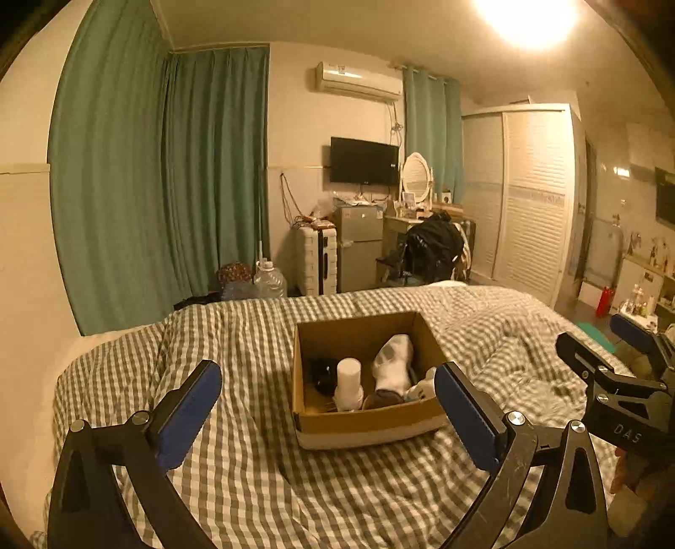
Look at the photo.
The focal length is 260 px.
Where in the image do you see a white cylindrical bottle, and how far from the camera (in inches)?
[349, 382], 13.5 in
What distance separates the spot at pixel [308, 134] from the camera? Give it in inches.
81.1 in.
Find out if the spot at pixel [368, 144] is farther than 200 in from the camera
Answer yes or no.
No.
depth of the open brown cardboard box
Give it in inches.
10.9 in.
Find the distance between the grey-and-white checked duvet at [262, 472] and the camera. Give it in inches.
10.2 in.
